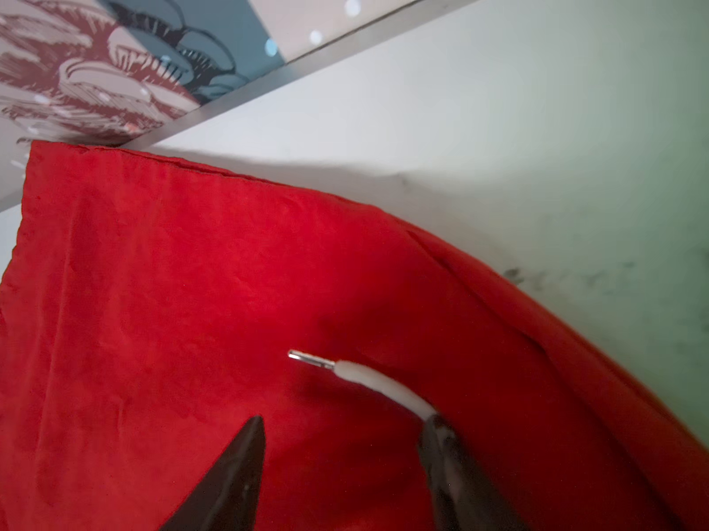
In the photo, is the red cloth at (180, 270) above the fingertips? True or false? True.
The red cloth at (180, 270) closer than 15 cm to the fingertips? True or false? True.
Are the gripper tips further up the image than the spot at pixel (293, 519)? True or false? True.
